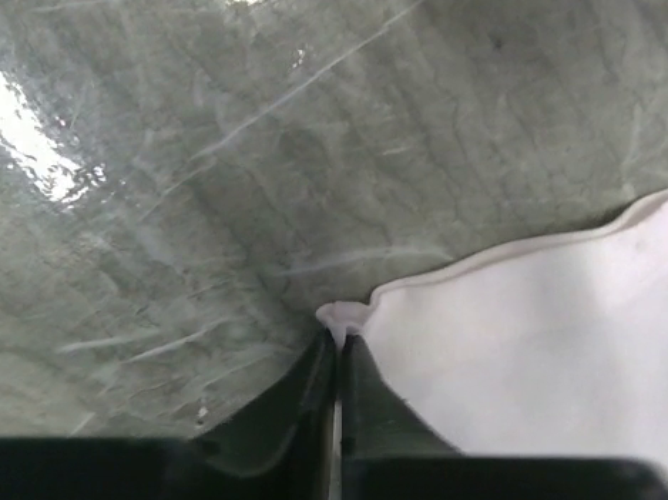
> Say the depth of the spot at pixel (406, 161). Reply in plain English.
Approximately 14.0 centimetres.
> Please determine how far apart the spot at pixel (69, 158) and the spot at pixel (406, 161) are. Reply in plain English.
About 7.8 centimetres.
> So how far away from us is the spot at pixel (235, 372) in this picture? Reply in plain English.
The spot at pixel (235, 372) sits about 14.9 centimetres away.
> What's the distance from my viewpoint to the spot at pixel (418, 69)? Reply in plain English.
13.4 centimetres, roughly.
> The spot at pixel (604, 244) and the spot at pixel (235, 372): distance? Reply in plain English.
About 10.9 centimetres.
> Distance of the spot at pixel (69, 158) from the lens? Reply in plain English.
Its depth is about 12.6 centimetres.
> please estimate depth for the spot at pixel (604, 244)
Reply in plain English.
I'd estimate 15.5 centimetres.
